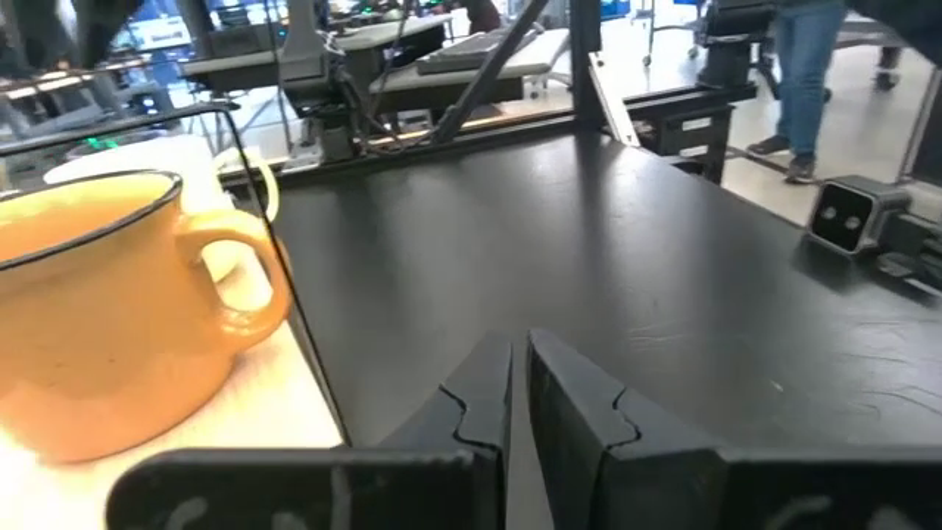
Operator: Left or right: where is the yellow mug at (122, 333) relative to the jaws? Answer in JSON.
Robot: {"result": "left"}
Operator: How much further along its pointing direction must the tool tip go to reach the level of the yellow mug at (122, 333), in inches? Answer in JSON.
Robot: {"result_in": 2.8}
